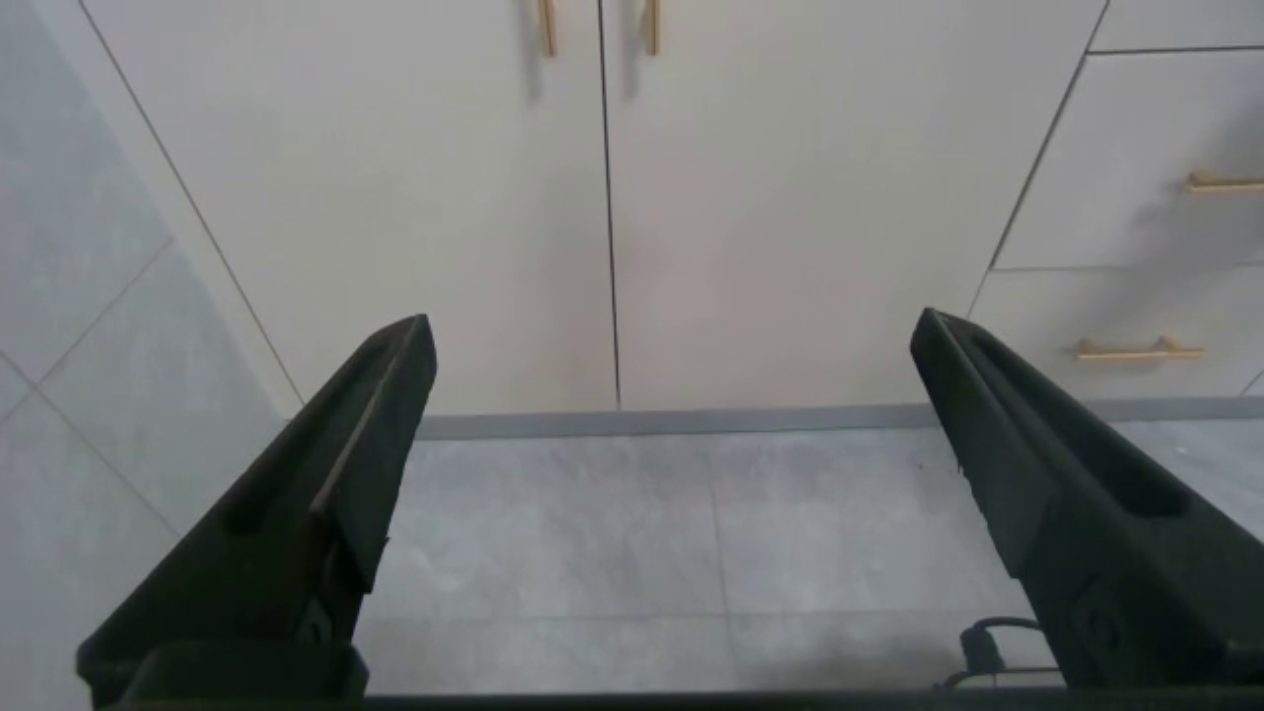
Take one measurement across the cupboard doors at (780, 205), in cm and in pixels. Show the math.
True span ≈ 41.9 cm
Endpoints: (613, 205), (1012, 205)
Span in pixels = 1012 − 613 = 399 px
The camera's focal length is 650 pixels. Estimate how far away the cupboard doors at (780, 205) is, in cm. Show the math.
Depth = focal length × true span / span in pixels = 650 × 41.9 / 399 = 68.3 cm
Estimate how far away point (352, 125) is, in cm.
58.5
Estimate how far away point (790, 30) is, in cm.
54.1
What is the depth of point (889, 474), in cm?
94.1
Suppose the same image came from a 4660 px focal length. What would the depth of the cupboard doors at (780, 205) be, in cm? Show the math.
Depth = focal length × true span / span in pixels = 4660 × 41.9 / 399 = 489.4 cm
